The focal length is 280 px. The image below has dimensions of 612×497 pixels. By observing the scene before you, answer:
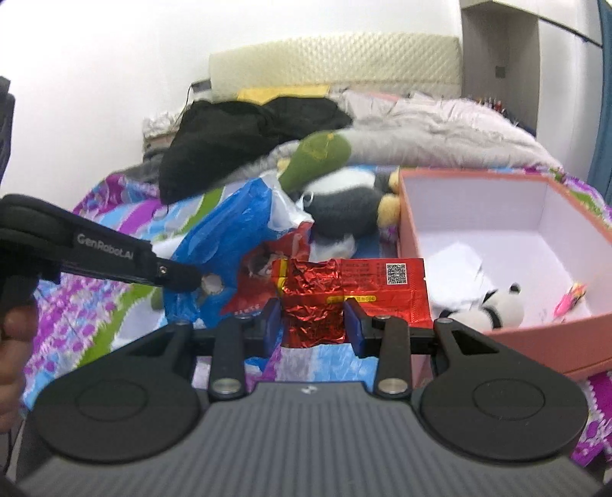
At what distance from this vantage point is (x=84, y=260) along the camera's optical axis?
0.086m

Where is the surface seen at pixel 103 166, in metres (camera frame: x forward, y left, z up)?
(1.368, 1.276, 0.431)

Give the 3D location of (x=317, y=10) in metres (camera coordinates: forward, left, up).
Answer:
(1.514, -0.042, 1.567)

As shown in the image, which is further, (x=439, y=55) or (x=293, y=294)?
(x=439, y=55)

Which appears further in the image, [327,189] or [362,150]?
[362,150]

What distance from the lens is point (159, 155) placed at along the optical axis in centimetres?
100.3

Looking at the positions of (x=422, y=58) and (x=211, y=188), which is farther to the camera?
(x=422, y=58)

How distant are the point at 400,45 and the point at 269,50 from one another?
0.898 metres

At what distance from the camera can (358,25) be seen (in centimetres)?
154.2

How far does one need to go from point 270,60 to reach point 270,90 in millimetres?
244

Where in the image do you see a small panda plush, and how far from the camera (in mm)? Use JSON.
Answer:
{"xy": [493, 306], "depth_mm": 252}

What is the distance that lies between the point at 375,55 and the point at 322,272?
194.8cm

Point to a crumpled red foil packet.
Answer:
[344,291]

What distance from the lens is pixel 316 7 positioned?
150.2 cm

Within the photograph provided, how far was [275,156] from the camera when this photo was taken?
70.3 cm

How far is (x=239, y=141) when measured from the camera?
2.227 feet

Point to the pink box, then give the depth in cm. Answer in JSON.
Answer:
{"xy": [536, 333], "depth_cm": 15.4}

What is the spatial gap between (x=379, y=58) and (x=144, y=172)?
1.599 meters

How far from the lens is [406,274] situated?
162 millimetres

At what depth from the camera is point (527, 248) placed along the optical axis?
39.6cm
